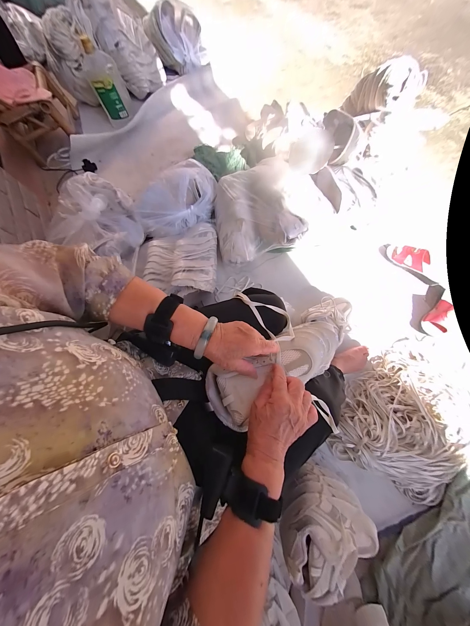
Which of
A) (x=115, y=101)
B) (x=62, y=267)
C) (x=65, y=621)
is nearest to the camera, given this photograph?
(x=65, y=621)

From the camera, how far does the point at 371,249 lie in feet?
2.96

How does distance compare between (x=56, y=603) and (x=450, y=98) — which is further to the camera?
(x=450, y=98)

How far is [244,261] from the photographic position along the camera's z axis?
32.57 inches

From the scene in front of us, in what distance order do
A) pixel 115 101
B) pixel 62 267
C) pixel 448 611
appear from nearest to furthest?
1. pixel 62 267
2. pixel 448 611
3. pixel 115 101

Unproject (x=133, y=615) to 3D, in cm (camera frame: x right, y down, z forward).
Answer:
(-6.5, 19.6, 13.3)

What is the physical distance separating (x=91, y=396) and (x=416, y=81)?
52.12 inches

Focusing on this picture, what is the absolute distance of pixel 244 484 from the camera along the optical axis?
0.812 feet

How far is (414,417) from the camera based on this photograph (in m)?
0.64

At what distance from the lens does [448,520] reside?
2.012 feet

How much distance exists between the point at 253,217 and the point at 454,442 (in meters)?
0.97

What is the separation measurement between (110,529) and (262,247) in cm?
79.8

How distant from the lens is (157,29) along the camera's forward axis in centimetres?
118.0

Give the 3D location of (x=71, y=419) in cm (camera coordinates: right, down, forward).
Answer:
(-11.9, 7.8, 15.1)

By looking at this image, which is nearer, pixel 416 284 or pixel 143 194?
pixel 143 194

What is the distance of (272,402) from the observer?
28.6cm

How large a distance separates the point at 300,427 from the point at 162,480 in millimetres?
191

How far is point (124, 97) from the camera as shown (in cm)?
131.5

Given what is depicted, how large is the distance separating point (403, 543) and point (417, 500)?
121 millimetres

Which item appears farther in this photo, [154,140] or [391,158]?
[154,140]

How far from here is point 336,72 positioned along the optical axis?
1.33 metres

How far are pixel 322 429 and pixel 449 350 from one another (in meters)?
0.70

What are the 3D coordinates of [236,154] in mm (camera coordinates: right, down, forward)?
(8, -800, 1044)
